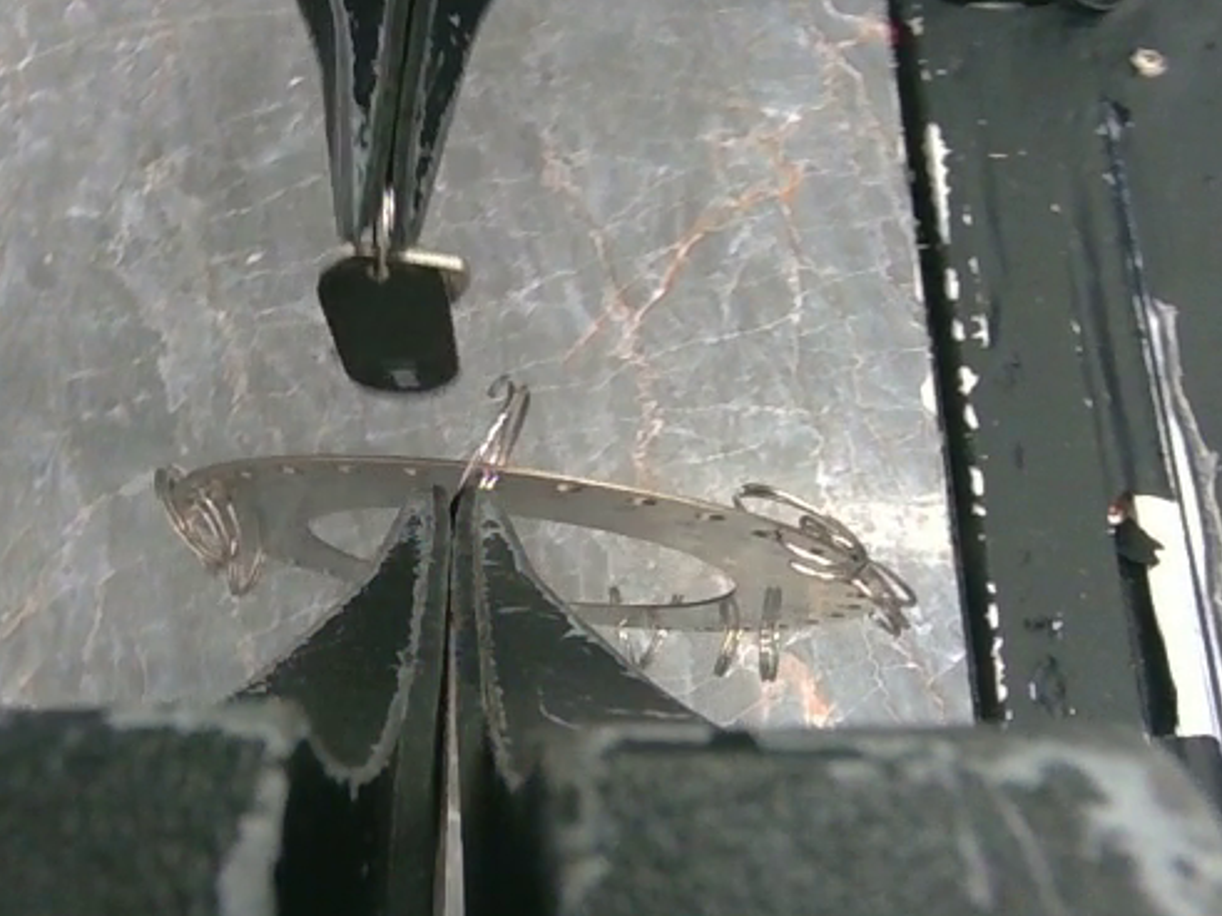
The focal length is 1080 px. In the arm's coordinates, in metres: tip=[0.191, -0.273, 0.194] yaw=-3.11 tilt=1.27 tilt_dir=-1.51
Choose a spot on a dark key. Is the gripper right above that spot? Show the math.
Dark key: pixel (387, 312)
Spot straight below the gripper: (525, 671)
Offset right in the image: about -0.013 m
Offset up in the image: about 0.038 m
Image right, in the arm's axes = (cos(yaw), sin(yaw)) = (cos(-3.11), sin(-3.11)) = (-1.000, -0.032)
Image up, in the arm's axes = (-sin(yaw), cos(yaw)) = (0.032, -1.000)
Move = offset right * image right + offset up * image up = -0.013 * (-1.000, -0.032) + 0.038 * (0.032, -1.000) = (0.014, -0.038) m
Goal = tip + move = (0.191, -0.273) + (0.014, -0.038) = (0.205, -0.311) m
Length of the move = sqrt(0.014^2 + (-0.038)^2) = 0.040 m
Lined up (within 0.02 m)? 0.040 >= 0.02, so no
